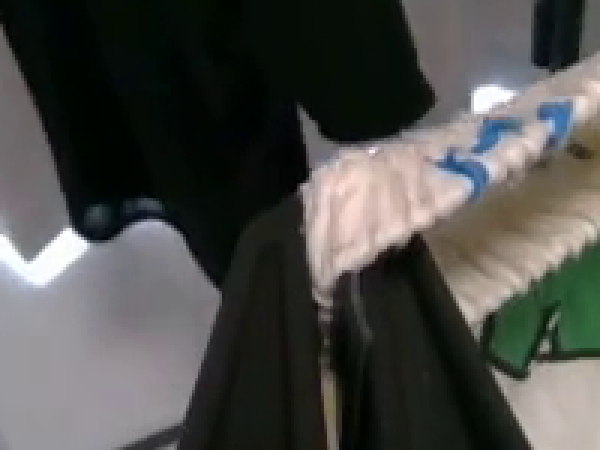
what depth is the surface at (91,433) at 4.0 ft
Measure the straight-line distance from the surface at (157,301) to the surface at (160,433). 0.6 ft
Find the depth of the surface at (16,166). 4.2 ft
